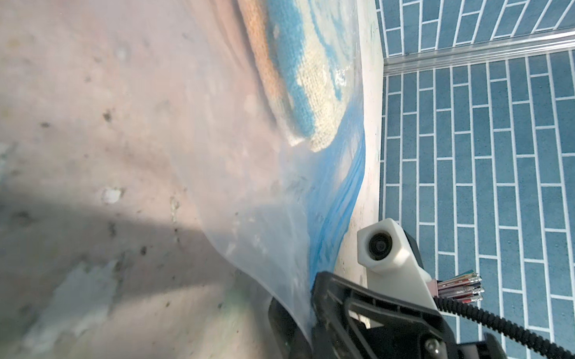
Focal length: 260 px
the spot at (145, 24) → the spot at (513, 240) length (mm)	710
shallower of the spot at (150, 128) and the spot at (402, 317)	spot at (150, 128)
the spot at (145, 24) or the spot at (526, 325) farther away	spot at (526, 325)
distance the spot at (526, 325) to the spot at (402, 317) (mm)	596
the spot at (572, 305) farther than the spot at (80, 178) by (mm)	395
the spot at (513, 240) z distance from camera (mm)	521
